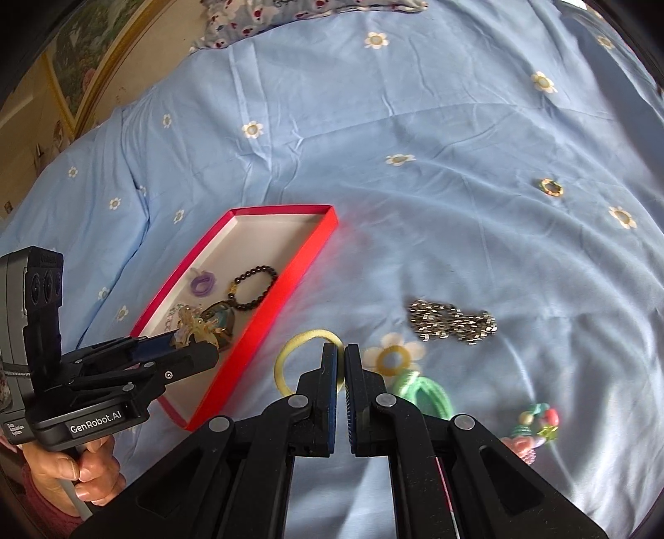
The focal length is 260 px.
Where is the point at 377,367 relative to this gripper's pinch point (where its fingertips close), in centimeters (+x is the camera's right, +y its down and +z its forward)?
(2.7, 2.4, 4.6)

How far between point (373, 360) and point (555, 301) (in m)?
0.15

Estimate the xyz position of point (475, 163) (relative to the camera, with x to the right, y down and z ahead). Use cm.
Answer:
(18.8, -16.4, 28.4)

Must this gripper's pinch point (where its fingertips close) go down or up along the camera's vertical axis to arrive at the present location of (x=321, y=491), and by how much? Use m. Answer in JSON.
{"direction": "down", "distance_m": 0.089}

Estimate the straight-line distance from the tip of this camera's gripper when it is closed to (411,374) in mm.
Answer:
46

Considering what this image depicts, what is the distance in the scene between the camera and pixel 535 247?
168 millimetres

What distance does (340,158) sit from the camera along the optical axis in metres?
0.41

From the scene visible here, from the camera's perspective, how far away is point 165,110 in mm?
471

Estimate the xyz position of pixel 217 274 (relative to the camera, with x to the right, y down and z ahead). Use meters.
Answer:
(-0.169, -0.014, 0.332)

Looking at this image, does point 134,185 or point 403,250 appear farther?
point 134,185

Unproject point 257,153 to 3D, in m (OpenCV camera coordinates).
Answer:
(-0.169, -0.279, 0.473)

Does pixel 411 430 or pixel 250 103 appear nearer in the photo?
pixel 411 430

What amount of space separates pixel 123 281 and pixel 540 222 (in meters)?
0.88

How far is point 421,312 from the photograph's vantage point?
19.3 centimetres

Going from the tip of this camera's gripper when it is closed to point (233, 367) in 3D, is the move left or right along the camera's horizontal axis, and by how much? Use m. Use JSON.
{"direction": "left", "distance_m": 0.090}

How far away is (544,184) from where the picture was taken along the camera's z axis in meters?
0.22

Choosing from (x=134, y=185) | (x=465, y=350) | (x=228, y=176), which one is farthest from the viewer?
(x=134, y=185)

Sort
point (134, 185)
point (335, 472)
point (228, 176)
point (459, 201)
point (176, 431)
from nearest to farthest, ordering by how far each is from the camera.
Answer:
point (335, 472)
point (176, 431)
point (459, 201)
point (228, 176)
point (134, 185)

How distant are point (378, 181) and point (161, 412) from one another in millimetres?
395

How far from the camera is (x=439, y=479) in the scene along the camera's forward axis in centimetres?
4.3

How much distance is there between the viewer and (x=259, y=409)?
0.580 ft

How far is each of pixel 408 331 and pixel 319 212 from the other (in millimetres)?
197

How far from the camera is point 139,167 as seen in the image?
610 millimetres

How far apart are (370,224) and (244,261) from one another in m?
0.17

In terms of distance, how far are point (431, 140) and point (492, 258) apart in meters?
0.25

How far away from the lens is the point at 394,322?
0.649 ft

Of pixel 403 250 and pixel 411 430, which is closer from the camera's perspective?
pixel 411 430
